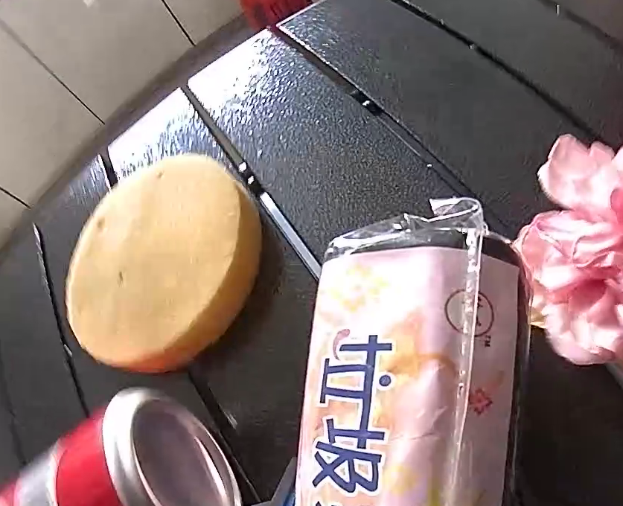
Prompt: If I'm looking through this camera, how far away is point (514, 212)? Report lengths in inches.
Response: 7.5 in.

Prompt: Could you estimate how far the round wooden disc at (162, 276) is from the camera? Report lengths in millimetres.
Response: 208 mm.

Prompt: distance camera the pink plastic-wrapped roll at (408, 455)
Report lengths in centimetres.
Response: 8.4 cm.

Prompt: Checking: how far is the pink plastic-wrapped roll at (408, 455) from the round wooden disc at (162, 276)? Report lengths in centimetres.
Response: 15.6 cm.

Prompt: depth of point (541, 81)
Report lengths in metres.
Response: 0.220 m.

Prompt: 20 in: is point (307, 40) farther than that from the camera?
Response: No.

